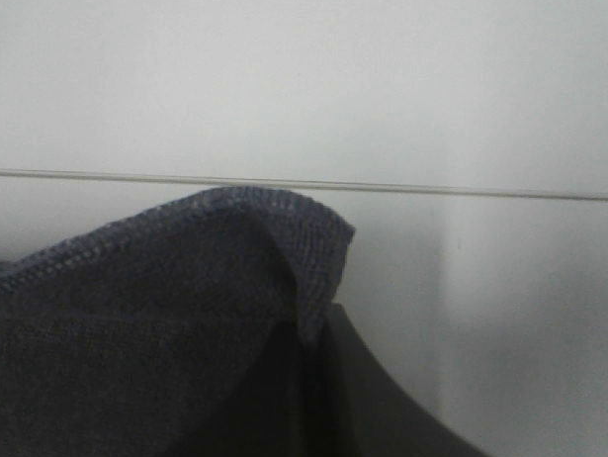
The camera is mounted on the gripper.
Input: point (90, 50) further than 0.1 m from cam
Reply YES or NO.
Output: YES
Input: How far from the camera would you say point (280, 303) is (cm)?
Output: Its depth is about 15.7 cm.
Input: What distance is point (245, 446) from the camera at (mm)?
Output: It's roughly 66 mm from the lens.
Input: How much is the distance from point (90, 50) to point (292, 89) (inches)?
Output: About 3.7 in apart.
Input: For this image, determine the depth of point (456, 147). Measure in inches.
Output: Estimated at 6.7 in.
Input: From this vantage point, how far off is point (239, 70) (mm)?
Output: The depth is 198 mm.
